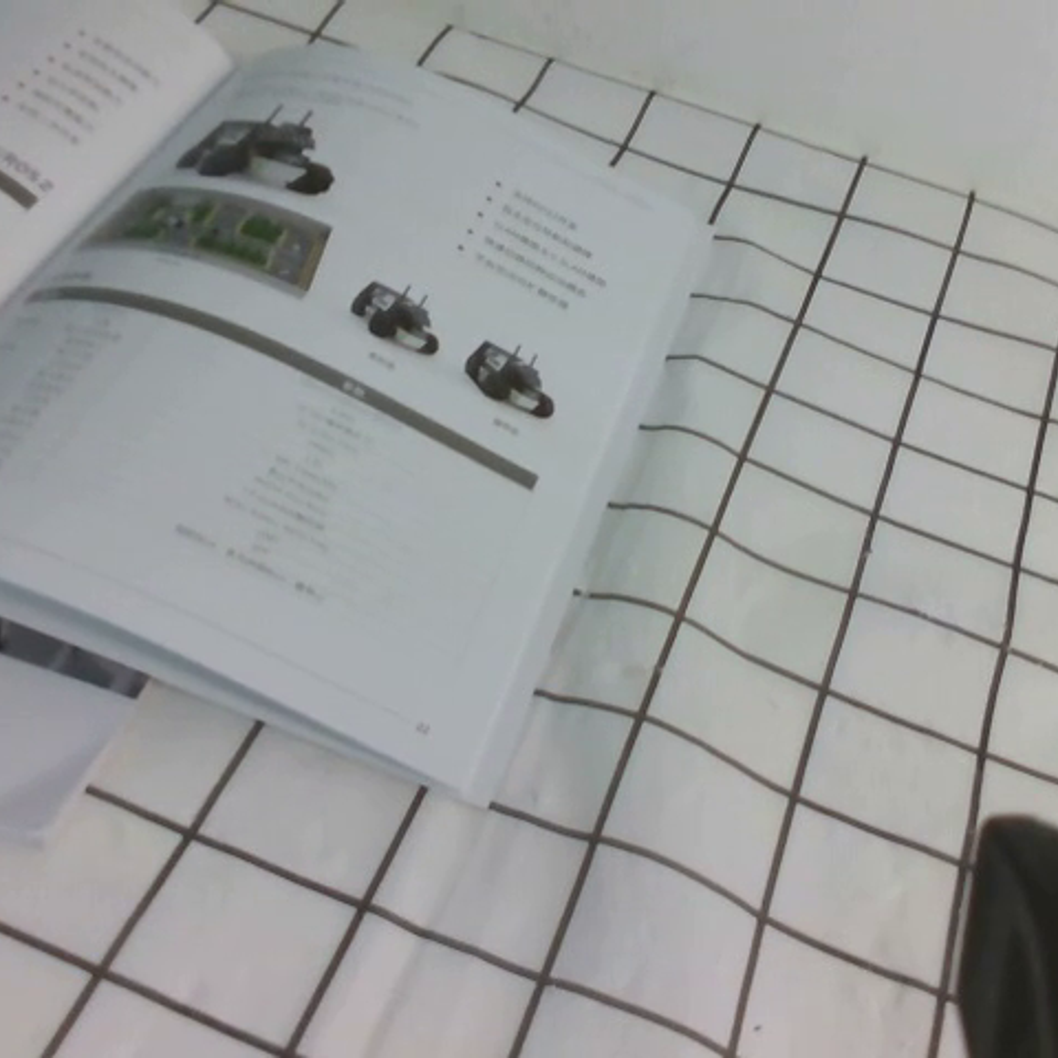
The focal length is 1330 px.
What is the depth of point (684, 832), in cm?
35.4
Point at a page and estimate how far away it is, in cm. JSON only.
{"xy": [298, 435], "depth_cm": 40.6}
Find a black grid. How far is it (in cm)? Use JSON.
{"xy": [366, 909], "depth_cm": 33.1}
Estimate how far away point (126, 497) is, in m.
0.378
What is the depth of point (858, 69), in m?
0.534
